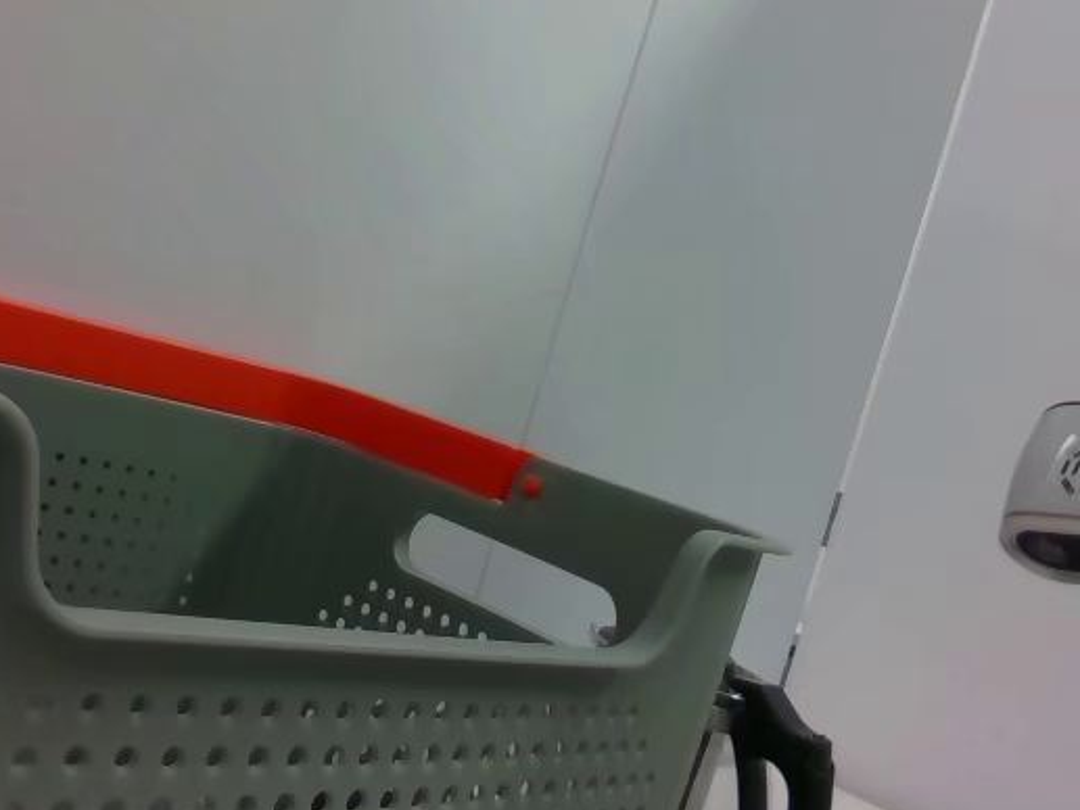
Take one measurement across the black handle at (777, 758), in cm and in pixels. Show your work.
Physical span ≈ 4.1 cm
Edges: (737, 760), (831, 756)
Apparent span = √((831 - 737)² + (760 - 756)²) = 94 px
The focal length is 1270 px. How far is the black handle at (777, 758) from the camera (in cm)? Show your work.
Distance = focal length · physical span / apparent span = 1270 · 4.1 / 94 = 55.4 cm
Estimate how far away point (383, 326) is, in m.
0.607
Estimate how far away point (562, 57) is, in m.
0.646
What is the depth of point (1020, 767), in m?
0.854
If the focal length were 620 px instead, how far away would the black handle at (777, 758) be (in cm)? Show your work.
Distance = focal length · physical span / apparent span = 620 · 4.1 / 94 = 27.0 cm
